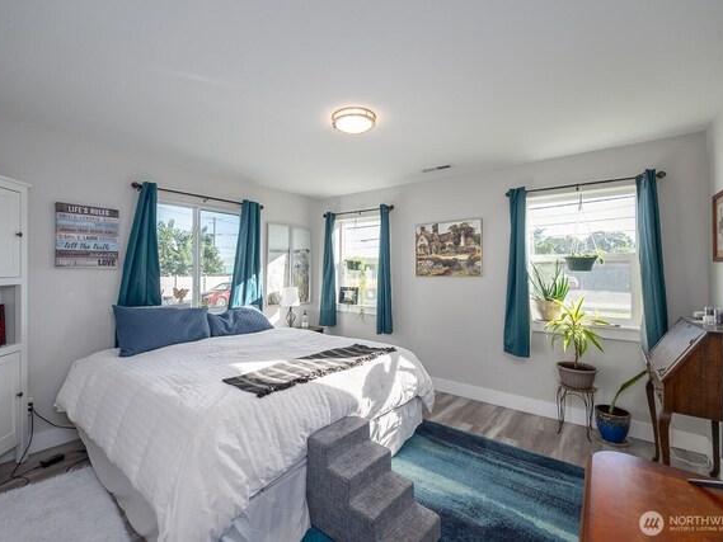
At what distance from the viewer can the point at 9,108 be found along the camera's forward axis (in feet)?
7.64

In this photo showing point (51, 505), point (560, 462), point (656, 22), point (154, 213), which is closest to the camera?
point (656, 22)

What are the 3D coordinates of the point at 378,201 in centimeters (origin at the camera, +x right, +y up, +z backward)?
(22, 96, -466)

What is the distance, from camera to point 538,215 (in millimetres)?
3613

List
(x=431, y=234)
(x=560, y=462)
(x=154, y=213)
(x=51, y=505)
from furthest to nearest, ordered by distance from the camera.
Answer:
1. (x=431, y=234)
2. (x=154, y=213)
3. (x=560, y=462)
4. (x=51, y=505)

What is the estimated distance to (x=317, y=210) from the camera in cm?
523

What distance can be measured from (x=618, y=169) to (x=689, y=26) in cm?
172

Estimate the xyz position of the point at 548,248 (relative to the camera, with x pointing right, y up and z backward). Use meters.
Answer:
(1.92, 0.24, -3.55)

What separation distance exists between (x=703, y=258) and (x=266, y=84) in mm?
3574

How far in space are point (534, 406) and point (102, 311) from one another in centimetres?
426

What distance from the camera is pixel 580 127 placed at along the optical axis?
8.89 feet

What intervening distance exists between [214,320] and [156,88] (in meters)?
2.15

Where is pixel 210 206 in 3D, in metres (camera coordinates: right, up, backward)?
(-1.75, 0.75, -3.84)

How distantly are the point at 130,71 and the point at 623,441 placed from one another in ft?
14.6

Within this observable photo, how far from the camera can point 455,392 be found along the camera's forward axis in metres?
3.99

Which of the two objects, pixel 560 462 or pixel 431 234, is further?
pixel 431 234

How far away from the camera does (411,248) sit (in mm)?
4383

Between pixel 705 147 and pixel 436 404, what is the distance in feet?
10.7

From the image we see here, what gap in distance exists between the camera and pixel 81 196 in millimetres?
2887

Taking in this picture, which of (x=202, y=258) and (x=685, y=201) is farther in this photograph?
(x=202, y=258)

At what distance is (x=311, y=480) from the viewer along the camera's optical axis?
1866 mm

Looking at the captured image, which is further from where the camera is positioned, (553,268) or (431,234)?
(431,234)

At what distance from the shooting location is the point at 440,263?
4124 millimetres
